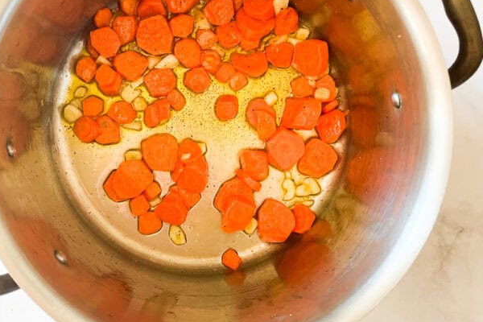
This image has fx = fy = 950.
Seen from the camera, pixel column 191, row 6 lies at a depth of 0.628 m.
The segment joining pixel column 191, row 6 and the pot rim at column 361, row 294 has a length of 0.224 m.
Comparing the sliced carrot at column 274, row 221 with the pot rim, the object at greater depth is the sliced carrot.
Straight-line distance, the sliced carrot at column 274, row 221 to pixel column 104, row 232: 0.114 m.
The straight-line distance between pixel column 314, row 187 and pixel column 23, row 319 is 0.212 m.
